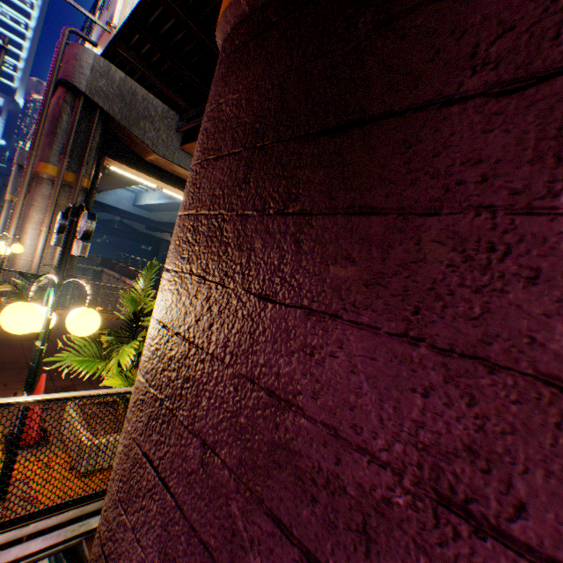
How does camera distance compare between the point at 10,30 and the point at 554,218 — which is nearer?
the point at 554,218

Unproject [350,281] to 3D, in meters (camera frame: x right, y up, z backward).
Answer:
(0.26, 0.00, -1.05)

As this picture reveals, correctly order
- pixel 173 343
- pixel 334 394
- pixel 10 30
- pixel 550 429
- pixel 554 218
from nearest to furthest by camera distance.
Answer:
pixel 550 429
pixel 554 218
pixel 334 394
pixel 173 343
pixel 10 30

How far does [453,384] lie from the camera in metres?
0.78

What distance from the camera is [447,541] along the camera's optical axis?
2.39 ft

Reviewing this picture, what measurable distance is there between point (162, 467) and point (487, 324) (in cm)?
181

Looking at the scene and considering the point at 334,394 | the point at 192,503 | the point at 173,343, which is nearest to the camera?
the point at 334,394

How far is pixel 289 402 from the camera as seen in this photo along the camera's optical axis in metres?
1.13

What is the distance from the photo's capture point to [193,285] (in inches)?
70.0

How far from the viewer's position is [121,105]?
34.8 feet

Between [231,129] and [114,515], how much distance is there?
2694 mm

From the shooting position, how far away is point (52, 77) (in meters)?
9.93

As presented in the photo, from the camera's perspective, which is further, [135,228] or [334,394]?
[135,228]

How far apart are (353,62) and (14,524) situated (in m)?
4.27

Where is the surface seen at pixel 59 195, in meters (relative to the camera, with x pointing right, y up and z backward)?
(-7.87, 3.04, -9.98)

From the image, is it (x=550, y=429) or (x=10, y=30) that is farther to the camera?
(x=10, y=30)

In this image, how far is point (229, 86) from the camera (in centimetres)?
194

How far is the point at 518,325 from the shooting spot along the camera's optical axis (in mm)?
711

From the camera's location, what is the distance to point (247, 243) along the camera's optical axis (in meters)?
1.49

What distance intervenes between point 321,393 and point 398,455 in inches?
11.9

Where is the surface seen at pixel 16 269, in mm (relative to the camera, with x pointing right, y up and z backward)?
(-9275, 415, -9844)

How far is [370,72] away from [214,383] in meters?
1.59

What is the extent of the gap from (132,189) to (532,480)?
1357 inches
